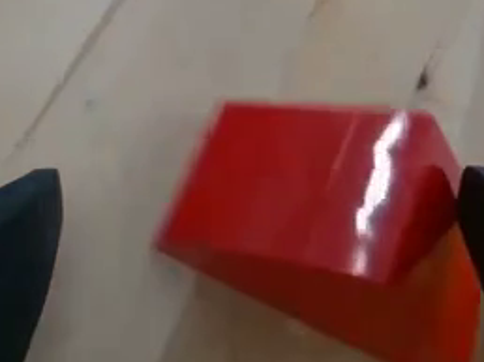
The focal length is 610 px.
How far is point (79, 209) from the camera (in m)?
0.12
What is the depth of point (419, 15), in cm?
16.2
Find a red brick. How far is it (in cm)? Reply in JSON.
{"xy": [332, 226], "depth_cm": 9.9}
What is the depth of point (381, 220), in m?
0.10
